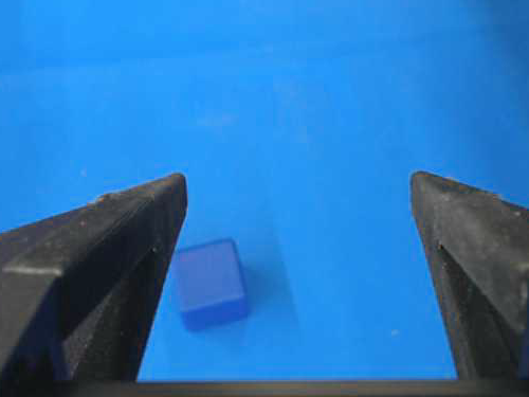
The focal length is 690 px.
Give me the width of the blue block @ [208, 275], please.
38 mm
